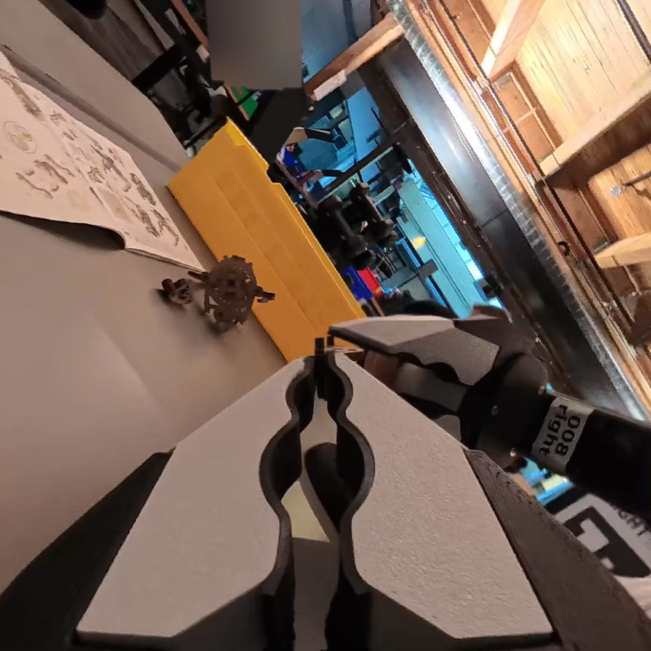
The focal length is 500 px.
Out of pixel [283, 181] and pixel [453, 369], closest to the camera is pixel [453, 369].
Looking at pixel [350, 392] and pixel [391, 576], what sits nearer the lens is pixel [391, 576].
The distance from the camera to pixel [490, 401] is twenty-seven centimetres.
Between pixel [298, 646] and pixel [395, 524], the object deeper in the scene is pixel [298, 646].
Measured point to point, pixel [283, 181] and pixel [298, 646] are five hundred twenty-seven centimetres apart.
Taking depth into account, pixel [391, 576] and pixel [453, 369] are nineteen centimetres apart.
